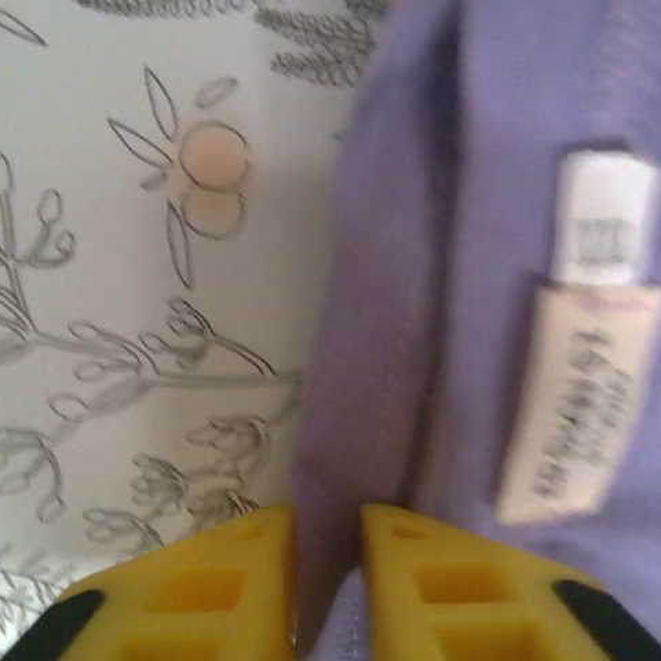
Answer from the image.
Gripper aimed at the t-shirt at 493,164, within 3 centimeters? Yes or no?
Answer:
No.
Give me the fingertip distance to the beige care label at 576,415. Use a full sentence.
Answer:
From the fingertips, the distance to the beige care label at 576,415 comes to 4.6 centimeters.
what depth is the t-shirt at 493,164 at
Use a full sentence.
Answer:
The depth of the t-shirt at 493,164 is 7.9 centimeters.
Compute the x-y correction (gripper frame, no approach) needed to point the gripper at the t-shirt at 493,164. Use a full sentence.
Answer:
In the tool frame, pointing the fingers straight at the t-shirt at 493,164 calls for a shift of 2.4 centimeters right and 6.0 centimeters up.
